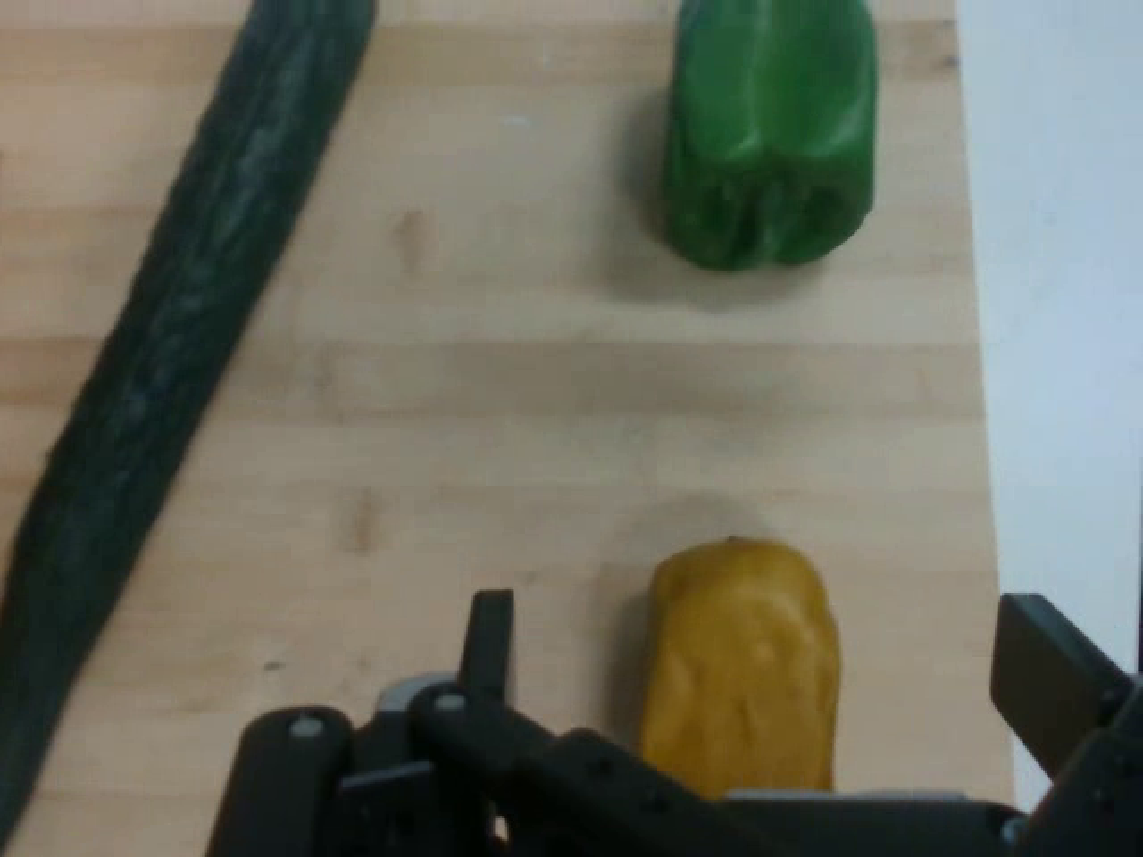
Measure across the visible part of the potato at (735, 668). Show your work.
Physical size ≈ 4.9 cm
Opposite edges: (646, 662), (840, 675)
Size in pixels = √((840 - 646)² + (675 - 662)²) = 194 px
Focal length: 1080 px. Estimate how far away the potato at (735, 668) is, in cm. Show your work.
Depth = focal length · physical size / size in pixels = 1080 · 4.9 / 194 = 27.3 cm
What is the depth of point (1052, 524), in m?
0.364
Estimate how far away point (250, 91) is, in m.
0.340
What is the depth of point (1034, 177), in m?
0.391
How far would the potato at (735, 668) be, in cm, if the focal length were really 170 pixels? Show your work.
Depth = focal length · physical size / size in pixels = 170 · 4.9 / 194 = 4.3 cm
